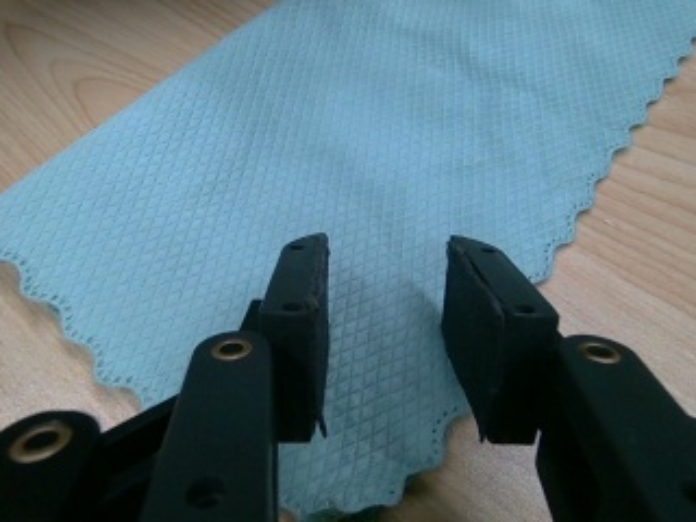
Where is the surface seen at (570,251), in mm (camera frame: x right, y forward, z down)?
(58, 122, -3)

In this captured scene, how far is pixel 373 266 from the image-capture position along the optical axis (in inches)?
4.67

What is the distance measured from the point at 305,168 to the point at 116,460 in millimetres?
92

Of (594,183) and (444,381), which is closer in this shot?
(444,381)

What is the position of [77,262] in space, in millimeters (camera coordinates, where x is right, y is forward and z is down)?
(-59, 103, 0)

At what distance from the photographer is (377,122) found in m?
0.142

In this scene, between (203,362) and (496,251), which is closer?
(203,362)

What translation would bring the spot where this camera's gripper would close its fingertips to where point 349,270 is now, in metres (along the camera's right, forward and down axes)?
(-0.009, 0.003, -0.004)

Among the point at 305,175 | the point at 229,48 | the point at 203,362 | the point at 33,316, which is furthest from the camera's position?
the point at 229,48

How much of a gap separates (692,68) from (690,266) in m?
0.085

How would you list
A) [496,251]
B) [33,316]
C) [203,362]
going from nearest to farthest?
[203,362]
[496,251]
[33,316]

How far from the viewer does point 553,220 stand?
0.126 m

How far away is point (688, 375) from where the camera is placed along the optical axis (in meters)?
0.106

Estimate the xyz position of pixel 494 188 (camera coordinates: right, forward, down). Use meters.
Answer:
(0.041, 0.131, -0.020)

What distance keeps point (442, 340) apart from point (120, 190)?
0.083m

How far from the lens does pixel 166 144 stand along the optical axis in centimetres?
12.9

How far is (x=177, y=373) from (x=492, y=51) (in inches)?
5.70

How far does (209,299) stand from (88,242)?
0.104ft

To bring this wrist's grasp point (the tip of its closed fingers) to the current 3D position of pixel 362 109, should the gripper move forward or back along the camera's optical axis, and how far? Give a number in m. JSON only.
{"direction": "forward", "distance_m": 0.033}

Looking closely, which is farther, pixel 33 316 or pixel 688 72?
pixel 688 72

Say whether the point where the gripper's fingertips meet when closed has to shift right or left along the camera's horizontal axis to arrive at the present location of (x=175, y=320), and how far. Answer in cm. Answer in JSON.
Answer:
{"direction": "left", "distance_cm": 4.5}

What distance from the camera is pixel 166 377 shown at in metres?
0.091

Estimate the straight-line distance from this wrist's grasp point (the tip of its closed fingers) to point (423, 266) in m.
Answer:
0.013

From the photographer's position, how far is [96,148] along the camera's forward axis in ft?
0.397

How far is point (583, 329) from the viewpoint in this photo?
0.111m

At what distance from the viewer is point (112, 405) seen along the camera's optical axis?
94mm

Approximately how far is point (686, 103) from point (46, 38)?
219 mm
